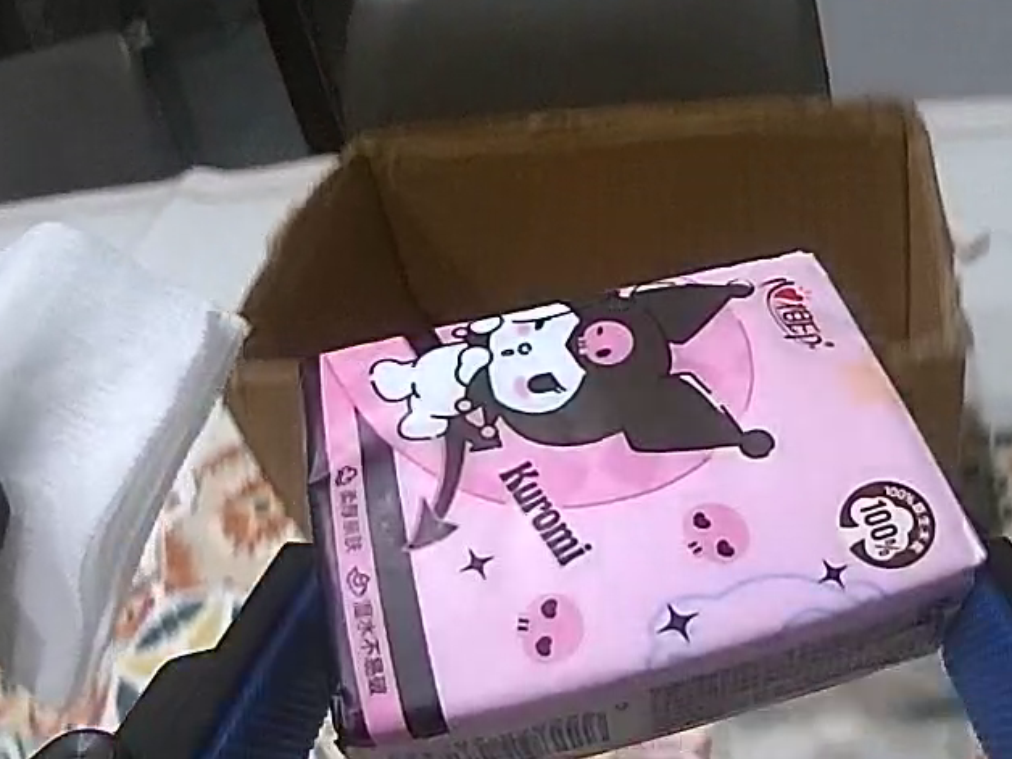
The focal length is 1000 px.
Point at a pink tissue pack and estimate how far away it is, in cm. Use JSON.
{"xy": [630, 500], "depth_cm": 10.4}
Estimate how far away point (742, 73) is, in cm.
67.1
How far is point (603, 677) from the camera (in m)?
0.091
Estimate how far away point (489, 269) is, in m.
0.431
